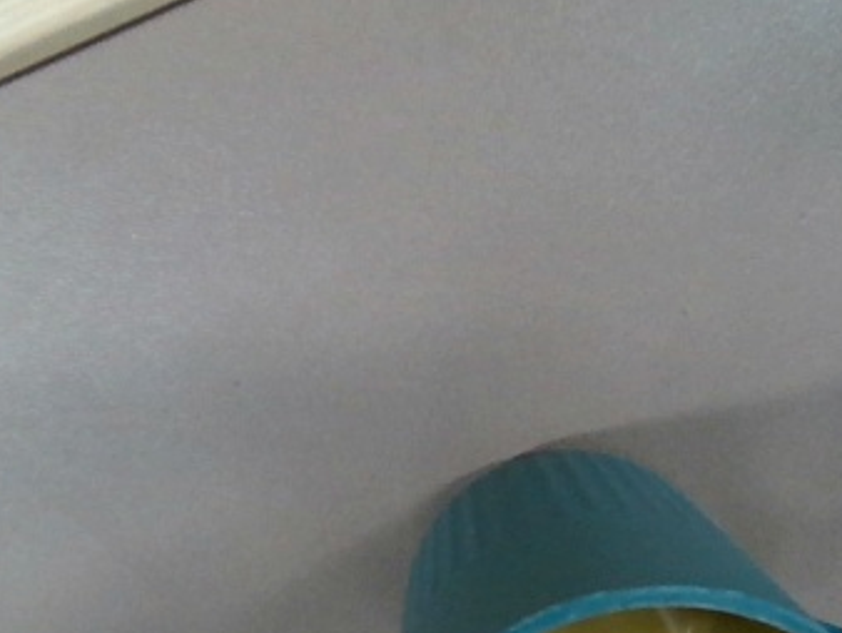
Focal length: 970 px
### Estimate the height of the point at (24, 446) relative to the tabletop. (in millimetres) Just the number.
0

